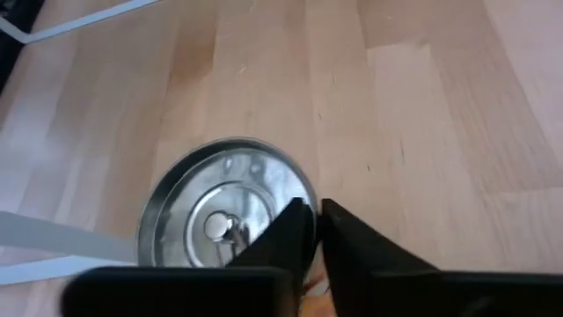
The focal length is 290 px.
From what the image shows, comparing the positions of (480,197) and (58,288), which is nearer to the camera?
(480,197)

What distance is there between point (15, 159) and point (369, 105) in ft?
1.059

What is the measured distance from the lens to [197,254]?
0.119 metres

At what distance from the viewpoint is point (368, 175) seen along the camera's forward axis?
0.181 metres

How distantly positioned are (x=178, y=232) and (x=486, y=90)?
0.202 metres

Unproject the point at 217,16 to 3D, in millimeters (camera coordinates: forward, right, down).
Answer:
(270, -63, -139)

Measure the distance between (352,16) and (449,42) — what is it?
0.077 meters

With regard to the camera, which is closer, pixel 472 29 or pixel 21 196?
pixel 472 29

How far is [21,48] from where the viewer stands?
0.334 m

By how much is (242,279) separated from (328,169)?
15.8 centimetres

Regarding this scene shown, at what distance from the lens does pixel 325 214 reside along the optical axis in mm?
91

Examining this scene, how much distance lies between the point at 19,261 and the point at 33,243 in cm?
1.6

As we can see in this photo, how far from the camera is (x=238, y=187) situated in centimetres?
12.6

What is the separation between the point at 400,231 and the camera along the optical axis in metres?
0.165

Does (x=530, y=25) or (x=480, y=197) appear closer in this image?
(x=480, y=197)

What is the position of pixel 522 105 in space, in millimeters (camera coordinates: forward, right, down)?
(173, 147, -35)

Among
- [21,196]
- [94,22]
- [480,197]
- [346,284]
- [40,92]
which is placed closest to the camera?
[346,284]

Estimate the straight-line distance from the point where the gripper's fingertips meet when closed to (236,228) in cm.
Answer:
3.2

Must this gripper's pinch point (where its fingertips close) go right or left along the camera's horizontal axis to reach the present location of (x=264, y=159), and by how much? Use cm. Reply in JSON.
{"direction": "left", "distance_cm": 1.9}

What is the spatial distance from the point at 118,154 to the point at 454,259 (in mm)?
254

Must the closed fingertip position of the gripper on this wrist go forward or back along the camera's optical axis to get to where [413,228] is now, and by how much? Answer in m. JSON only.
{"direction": "forward", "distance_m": 0.054}

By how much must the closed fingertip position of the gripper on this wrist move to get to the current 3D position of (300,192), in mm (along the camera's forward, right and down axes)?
(9, -3, -6)

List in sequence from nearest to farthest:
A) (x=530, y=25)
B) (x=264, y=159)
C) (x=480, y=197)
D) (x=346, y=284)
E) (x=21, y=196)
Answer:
1. (x=346, y=284)
2. (x=264, y=159)
3. (x=480, y=197)
4. (x=530, y=25)
5. (x=21, y=196)

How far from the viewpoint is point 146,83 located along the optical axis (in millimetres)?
261

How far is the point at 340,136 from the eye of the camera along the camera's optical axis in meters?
0.195

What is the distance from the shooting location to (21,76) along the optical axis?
1.028 ft

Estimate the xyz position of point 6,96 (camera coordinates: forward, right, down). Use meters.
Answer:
(0.306, -0.301, -0.071)
